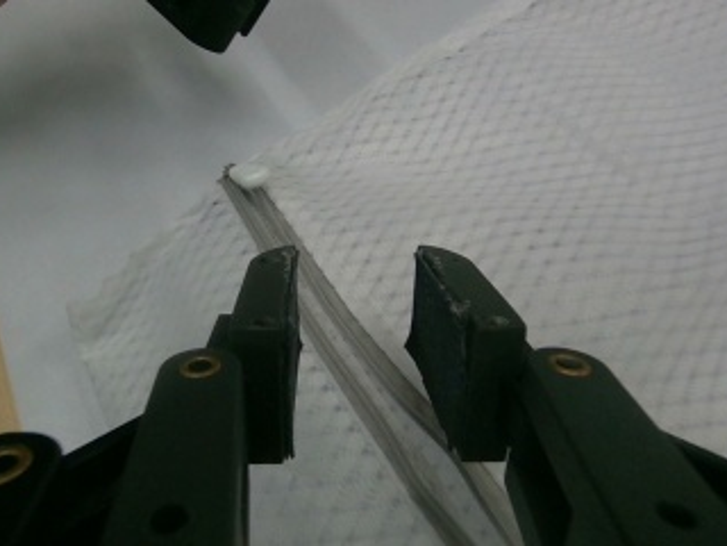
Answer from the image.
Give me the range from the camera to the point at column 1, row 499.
49 millimeters
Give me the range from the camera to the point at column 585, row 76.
198 millimeters
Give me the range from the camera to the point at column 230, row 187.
186 millimeters
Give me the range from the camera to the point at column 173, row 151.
221 millimeters
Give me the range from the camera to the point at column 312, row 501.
140 millimeters
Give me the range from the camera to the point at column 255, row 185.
179 millimeters
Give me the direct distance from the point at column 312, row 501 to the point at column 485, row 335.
93 millimeters
